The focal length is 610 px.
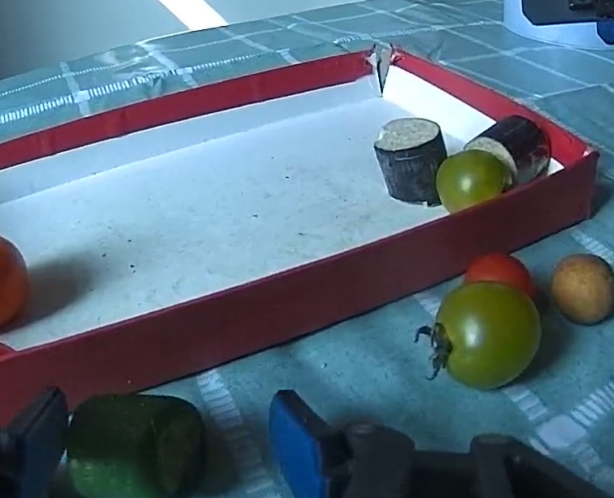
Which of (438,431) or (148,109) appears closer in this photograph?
(438,431)

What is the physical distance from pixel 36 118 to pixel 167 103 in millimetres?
157

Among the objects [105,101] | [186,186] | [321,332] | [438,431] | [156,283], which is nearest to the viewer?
[438,431]

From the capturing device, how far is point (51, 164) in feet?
1.041

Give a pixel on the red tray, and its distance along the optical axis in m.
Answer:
[220,300], 0.185 m

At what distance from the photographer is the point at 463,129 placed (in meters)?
0.344

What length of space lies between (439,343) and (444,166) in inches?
4.25

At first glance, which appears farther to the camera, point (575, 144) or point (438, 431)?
point (575, 144)

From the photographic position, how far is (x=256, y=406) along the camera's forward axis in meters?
0.188

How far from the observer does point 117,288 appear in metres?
0.238

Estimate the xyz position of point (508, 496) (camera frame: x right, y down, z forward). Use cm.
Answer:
(3.1, 3.5, 8.0)

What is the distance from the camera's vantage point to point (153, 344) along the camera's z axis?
0.596ft

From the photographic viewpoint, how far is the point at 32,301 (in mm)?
232

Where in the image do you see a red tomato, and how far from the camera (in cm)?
(500, 272), 20.5 cm

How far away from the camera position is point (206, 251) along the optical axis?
261 mm

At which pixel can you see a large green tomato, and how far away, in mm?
[489,335], 177 mm

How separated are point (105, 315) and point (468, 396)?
13.8 centimetres

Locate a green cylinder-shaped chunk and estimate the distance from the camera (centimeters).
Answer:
(135, 459), 14.2 centimeters

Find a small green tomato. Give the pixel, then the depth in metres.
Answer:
(472,179), 0.253 metres

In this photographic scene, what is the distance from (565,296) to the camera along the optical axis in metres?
0.208

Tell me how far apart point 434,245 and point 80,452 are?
0.456 ft

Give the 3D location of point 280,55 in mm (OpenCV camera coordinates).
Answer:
(-19, -166, 505)

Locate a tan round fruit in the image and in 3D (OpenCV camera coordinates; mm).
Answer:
(582, 288), at (101, 14, 203)
